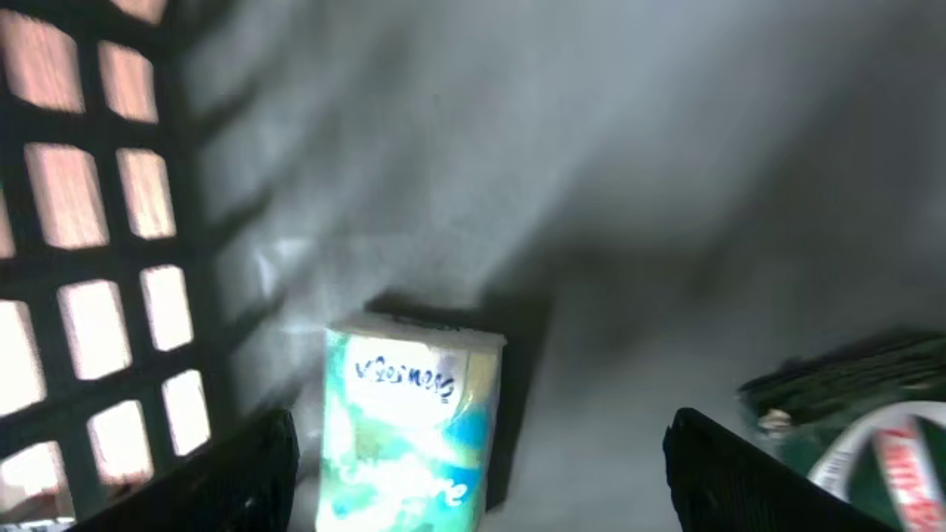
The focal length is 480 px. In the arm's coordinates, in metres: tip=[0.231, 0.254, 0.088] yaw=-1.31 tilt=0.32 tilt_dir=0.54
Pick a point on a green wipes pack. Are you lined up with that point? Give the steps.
Green wipes pack: at (411, 371)
Where the gripper would land: (487, 359)
Error right in the picture ≈ -0.023 m
Error up in the picture ≈ -0.003 m
Picture right, in the arm's axes = (cos(yaw), sin(yaw)) = (cos(-1.31), sin(-1.31)) = (0.258, -0.966)
Picture up, in the arm's axes = (-sin(yaw), cos(yaw)) = (0.966, 0.258)
Move = error right × picture right + error up × picture up = -0.023 × (0.258, -0.966) + (-0.003) × (0.966, 0.258) = (-0.009, 0.021) m
Target = tip + move = (0.231, 0.254) + (-0.009, 0.021) = (0.222, 0.275) m
Distance to move = √((-0.009)² + 0.021²) = 0.023 m
Lined up (within 0.02 m)? 0.023 ≥ 0.02, so no
